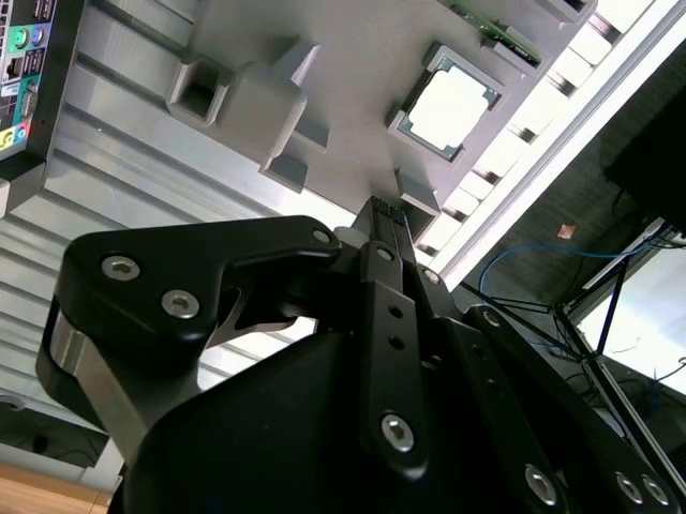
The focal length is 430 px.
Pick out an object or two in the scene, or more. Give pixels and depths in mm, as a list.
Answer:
- cpu [450, 108]: 284 mm

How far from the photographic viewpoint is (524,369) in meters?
0.103

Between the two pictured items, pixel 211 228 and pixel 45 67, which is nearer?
pixel 211 228

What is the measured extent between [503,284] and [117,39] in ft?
4.481

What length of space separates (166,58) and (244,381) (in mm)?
288

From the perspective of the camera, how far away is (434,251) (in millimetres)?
373

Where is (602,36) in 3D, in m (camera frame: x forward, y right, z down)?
(0.282, 0.176, -0.147)

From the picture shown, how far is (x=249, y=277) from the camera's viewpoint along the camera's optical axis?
0.324 feet

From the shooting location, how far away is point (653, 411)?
1661 mm

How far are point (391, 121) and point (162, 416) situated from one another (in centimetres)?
26.7

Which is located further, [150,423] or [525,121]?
[525,121]

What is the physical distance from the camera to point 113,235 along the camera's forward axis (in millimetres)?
83

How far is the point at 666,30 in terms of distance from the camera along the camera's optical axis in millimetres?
278

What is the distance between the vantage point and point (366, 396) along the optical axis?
0.227 ft

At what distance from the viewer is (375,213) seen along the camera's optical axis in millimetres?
164

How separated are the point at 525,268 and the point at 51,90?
1.380 metres

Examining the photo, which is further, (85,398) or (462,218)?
(462,218)

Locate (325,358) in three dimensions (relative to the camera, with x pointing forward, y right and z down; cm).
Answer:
(8.3, -0.3, 2.0)
